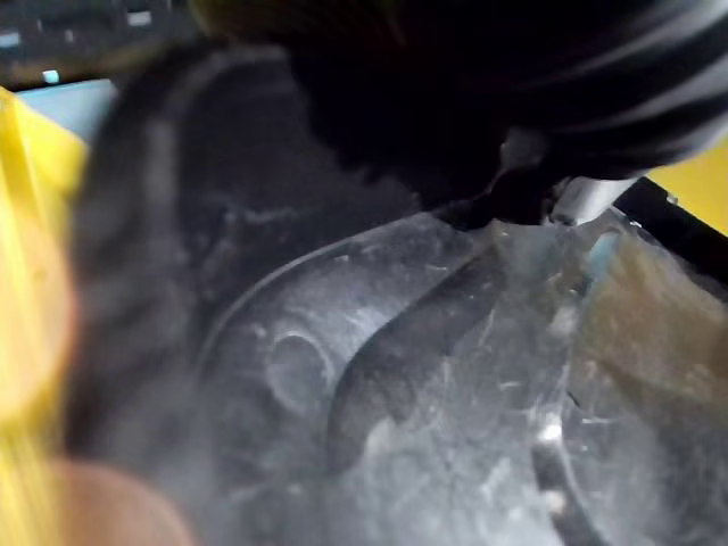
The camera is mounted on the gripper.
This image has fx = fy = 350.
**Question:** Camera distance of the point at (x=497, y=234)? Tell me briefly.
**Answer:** Around 13.5 cm.

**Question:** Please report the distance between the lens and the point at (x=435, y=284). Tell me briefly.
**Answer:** 12.1 cm or so.

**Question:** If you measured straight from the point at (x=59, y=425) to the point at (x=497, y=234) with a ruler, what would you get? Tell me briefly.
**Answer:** That's roughly 15.0 cm.

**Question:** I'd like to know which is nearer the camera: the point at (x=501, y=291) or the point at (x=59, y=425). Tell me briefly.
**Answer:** The point at (x=59, y=425), it seems.

